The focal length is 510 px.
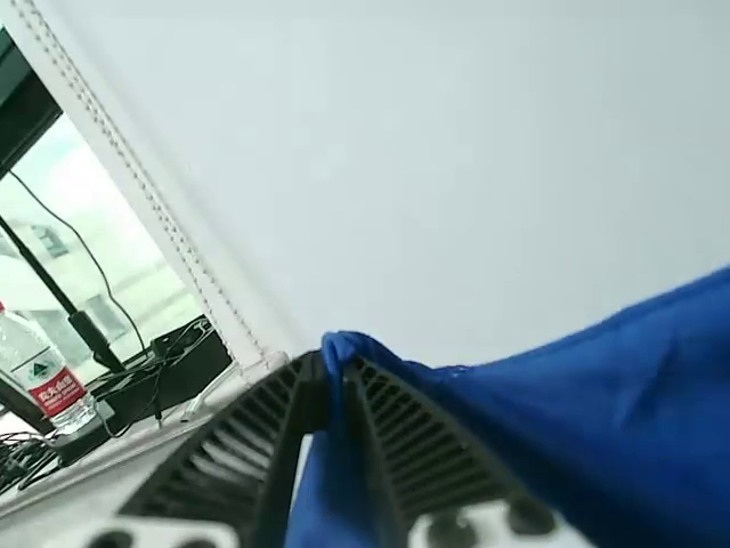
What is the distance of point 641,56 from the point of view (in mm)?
400

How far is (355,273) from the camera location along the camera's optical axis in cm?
54.6

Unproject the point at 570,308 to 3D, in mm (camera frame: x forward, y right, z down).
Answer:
(495, 199, 32)

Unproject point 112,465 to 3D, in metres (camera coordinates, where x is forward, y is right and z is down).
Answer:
(0.683, -0.331, 0.251)

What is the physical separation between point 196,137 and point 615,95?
38.4 centimetres

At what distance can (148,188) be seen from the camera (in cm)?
56.8

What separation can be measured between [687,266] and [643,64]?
175 mm

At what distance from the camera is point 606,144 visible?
1.403ft

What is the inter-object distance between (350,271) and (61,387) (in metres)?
0.519

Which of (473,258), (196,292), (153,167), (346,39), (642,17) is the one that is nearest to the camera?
(642,17)

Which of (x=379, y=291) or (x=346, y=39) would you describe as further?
(x=379, y=291)

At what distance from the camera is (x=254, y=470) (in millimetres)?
89

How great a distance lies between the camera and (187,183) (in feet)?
1.807

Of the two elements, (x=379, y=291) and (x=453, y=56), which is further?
(x=379, y=291)

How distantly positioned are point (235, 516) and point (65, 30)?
0.590 m

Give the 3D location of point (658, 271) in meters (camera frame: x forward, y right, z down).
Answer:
(0.456, 0.261, -0.004)

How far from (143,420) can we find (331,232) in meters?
0.428

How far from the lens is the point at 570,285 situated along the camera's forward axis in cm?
48.7

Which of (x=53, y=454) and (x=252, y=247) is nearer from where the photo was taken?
(x=252, y=247)

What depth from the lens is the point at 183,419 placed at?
2.097 ft

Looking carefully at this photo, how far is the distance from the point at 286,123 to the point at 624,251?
0.328m

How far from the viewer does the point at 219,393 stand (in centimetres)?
64.4

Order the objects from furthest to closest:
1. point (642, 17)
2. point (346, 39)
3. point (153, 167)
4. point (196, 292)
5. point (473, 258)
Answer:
1. point (196, 292)
2. point (153, 167)
3. point (473, 258)
4. point (346, 39)
5. point (642, 17)
